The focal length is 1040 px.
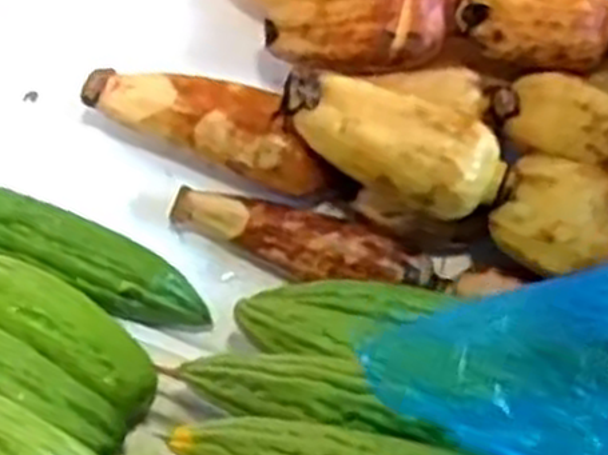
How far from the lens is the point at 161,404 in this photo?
776mm

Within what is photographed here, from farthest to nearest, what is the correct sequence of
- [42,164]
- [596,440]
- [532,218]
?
[42,164] → [532,218] → [596,440]

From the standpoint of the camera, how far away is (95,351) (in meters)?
0.717

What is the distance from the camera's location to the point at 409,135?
744 mm

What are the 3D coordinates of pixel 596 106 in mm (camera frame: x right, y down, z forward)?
(214, -89, 765)

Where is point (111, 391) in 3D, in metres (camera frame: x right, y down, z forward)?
(-0.132, 0.113, 0.713)

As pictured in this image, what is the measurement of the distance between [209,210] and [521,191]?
23.9 centimetres

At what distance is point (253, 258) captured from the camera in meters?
0.827

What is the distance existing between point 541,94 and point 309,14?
0.606 ft

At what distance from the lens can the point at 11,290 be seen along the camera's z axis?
0.724 metres

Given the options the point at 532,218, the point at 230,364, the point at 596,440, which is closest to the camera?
the point at 596,440

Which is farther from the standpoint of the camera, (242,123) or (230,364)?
(242,123)

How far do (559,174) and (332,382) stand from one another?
0.800 feet

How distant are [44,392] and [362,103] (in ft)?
0.989

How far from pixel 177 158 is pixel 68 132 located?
0.324 feet

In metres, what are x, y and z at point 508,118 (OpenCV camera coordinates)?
(0.154, -0.083, 0.789)

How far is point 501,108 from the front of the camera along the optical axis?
788 millimetres

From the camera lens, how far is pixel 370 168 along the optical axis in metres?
0.759

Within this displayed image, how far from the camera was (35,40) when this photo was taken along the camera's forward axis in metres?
0.875

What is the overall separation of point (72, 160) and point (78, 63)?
0.083 m

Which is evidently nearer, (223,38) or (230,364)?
(230,364)

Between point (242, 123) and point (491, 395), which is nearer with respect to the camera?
point (491, 395)

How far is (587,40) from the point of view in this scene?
0.768 m
